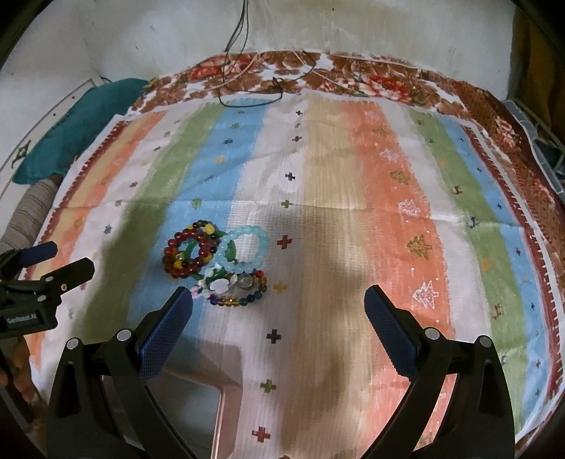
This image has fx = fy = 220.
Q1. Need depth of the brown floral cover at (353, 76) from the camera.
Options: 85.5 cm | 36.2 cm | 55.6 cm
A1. 55.6 cm

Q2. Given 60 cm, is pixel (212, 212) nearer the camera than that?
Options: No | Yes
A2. Yes

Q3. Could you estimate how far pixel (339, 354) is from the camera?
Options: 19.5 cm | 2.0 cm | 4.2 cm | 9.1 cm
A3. 19.5 cm

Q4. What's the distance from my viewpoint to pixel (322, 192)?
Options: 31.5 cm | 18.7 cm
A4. 31.5 cm

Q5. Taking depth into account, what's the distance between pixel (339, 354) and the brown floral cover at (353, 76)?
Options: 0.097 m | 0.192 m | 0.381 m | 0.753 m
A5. 0.753 m

